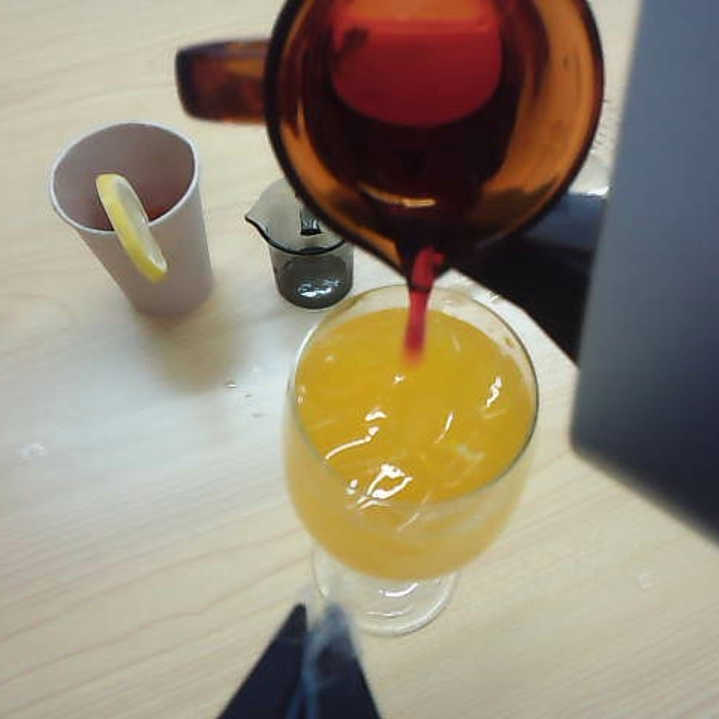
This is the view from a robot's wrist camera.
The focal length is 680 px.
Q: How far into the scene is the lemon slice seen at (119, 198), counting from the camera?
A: 302 mm
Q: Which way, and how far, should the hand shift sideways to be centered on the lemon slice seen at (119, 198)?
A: left by 108 mm
